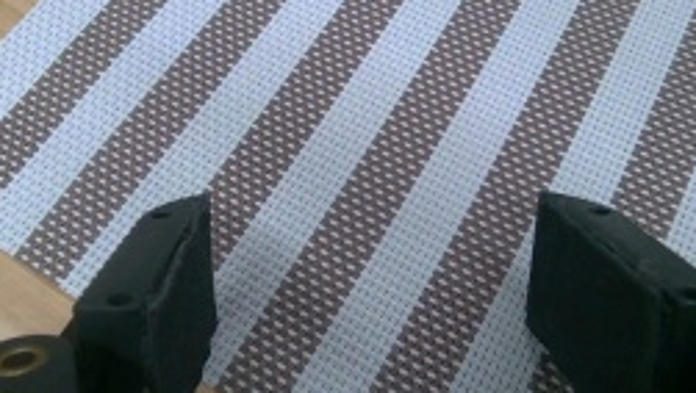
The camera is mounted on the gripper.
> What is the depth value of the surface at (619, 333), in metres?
0.070 metres
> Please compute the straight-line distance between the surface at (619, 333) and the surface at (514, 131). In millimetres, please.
61 millimetres
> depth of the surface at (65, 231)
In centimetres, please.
11.2 centimetres
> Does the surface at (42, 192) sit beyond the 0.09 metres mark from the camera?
yes
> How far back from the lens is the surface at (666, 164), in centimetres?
12.2 centimetres
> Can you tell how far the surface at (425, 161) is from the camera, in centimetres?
12.1 centimetres
